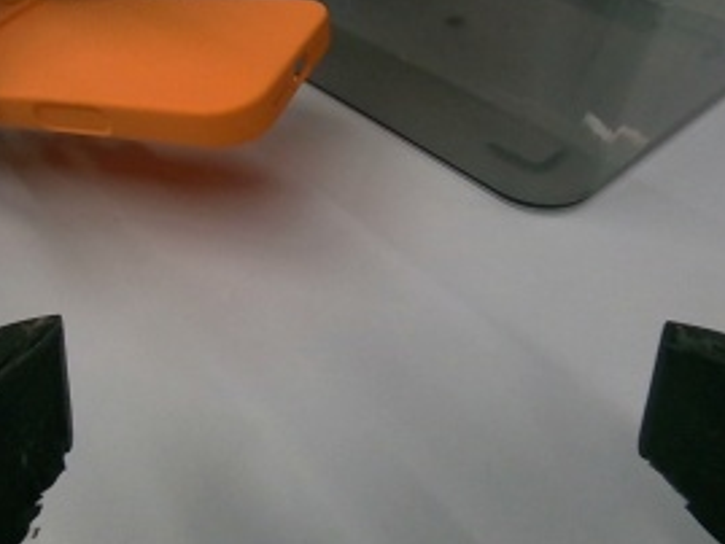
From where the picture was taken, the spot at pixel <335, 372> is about 15.7 centimeters away.
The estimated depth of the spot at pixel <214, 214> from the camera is 20.0 centimeters.
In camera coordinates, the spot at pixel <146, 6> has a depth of 19.1 centimeters.
